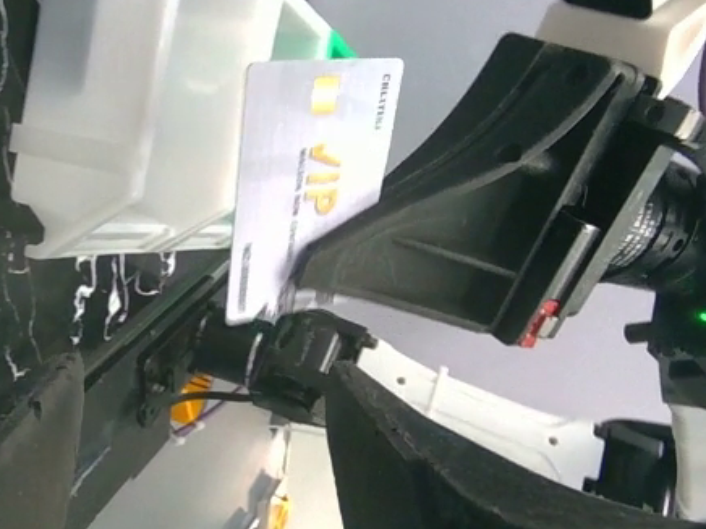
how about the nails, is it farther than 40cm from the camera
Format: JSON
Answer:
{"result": null}
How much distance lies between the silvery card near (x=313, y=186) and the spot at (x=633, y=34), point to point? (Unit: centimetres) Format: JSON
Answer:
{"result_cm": 12.6}
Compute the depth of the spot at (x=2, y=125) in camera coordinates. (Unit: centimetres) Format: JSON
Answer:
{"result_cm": 32.0}
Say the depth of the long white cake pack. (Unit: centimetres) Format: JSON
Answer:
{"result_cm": null}
